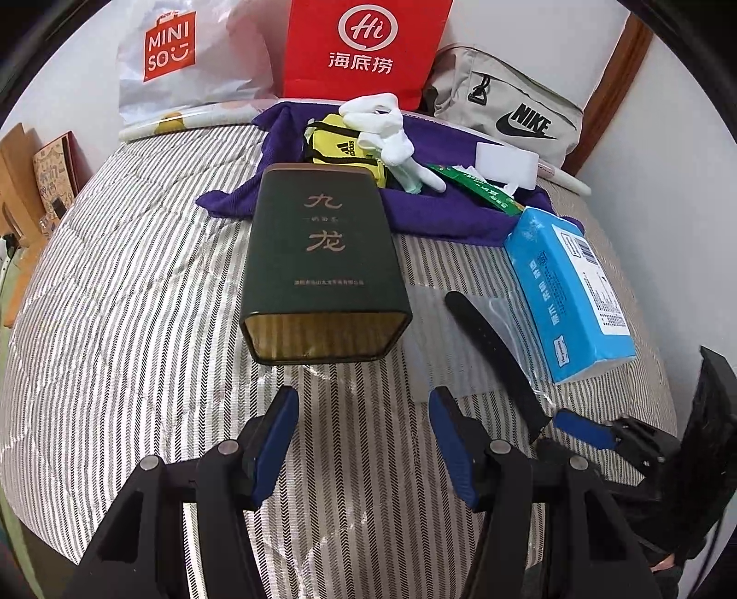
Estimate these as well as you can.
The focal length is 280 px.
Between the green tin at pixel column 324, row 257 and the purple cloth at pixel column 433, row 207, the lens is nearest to the green tin.
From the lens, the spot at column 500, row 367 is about 191 mm away.
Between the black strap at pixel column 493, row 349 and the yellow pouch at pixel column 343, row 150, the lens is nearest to the black strap.
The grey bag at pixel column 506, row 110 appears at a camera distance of 338 mm.
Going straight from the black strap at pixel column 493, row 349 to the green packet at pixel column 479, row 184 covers 192 mm.
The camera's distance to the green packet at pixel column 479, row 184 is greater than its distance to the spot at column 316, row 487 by 135 mm.
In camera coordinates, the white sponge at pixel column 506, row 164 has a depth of 280 mm.
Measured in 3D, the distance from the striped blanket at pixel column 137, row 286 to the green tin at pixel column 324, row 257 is 161 mm.
